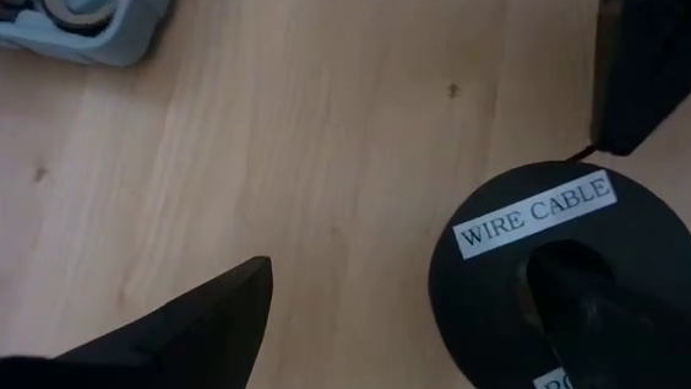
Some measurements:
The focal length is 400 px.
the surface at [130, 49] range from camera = 6.4 inches
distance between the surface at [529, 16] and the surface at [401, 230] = 3.7 inches
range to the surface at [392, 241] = 5.6 inches
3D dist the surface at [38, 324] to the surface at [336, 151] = 5.4 inches
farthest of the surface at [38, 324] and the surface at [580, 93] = The surface at [38, 324]
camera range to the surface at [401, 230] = 5.6 inches
